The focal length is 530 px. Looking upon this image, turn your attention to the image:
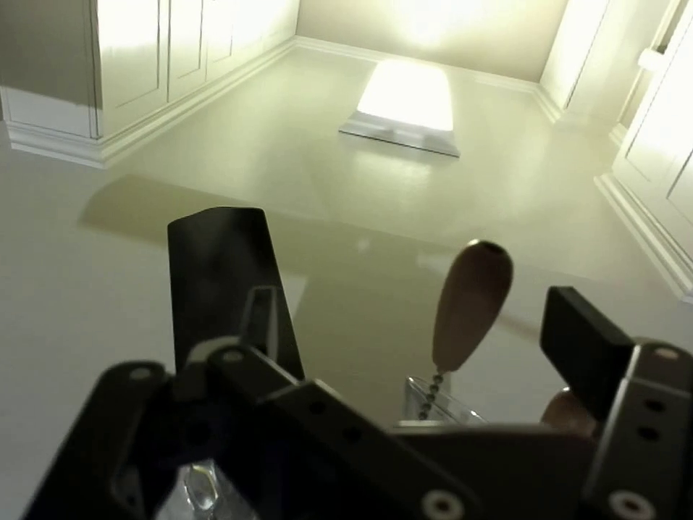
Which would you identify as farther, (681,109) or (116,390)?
(681,109)

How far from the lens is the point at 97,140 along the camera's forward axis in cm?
158.1

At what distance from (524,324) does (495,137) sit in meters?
1.613

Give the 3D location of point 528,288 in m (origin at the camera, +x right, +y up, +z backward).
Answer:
(0.482, -0.076, -1.448)

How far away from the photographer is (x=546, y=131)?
2957 mm

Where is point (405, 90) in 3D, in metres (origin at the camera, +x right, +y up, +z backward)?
(0.314, 0.908, -2.865)

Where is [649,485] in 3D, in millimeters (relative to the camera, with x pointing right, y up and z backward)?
(42, -31, -76)

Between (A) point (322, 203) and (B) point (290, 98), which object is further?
(B) point (290, 98)

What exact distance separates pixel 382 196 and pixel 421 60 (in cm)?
245.8

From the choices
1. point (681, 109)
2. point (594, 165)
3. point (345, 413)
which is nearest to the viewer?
point (345, 413)

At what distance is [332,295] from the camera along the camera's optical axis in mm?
1241

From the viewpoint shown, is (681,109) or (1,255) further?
(681,109)

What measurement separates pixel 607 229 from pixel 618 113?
159.9 centimetres

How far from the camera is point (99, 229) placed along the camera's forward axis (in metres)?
1.279

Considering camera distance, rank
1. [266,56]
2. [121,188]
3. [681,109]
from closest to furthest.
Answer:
[121,188]
[681,109]
[266,56]

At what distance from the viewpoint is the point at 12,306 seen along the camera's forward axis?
97.5cm

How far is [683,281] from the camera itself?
1.596 meters

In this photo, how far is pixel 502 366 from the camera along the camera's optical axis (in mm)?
1131

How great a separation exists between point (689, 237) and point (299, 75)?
2.236 meters

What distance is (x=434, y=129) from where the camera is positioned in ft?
7.708

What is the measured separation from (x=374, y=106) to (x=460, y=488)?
251.7 cm

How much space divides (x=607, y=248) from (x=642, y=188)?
15.71 inches

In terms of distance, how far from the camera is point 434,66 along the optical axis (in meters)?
3.725
